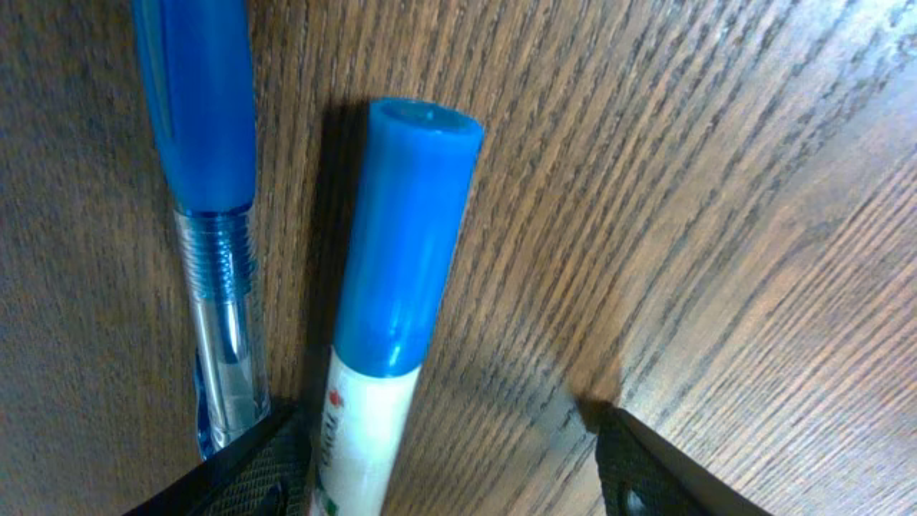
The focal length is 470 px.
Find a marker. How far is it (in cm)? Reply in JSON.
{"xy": [424, 138], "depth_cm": 5.4}
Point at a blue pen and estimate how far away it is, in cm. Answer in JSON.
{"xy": [192, 30], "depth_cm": 5.0}
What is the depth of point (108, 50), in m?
0.061
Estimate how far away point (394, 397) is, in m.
0.075
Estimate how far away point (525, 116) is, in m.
0.065
